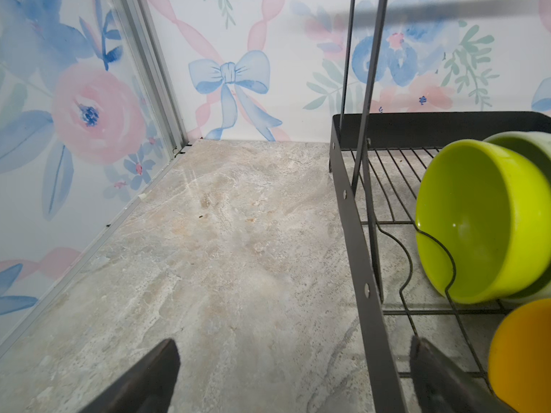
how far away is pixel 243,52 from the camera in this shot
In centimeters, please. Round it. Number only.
39
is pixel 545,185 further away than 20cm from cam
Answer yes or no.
No.
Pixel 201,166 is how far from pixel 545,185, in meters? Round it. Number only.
0.37
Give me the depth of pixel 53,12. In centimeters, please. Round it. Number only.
29
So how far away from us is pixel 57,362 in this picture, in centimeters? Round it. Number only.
19
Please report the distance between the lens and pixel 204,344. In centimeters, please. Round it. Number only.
19
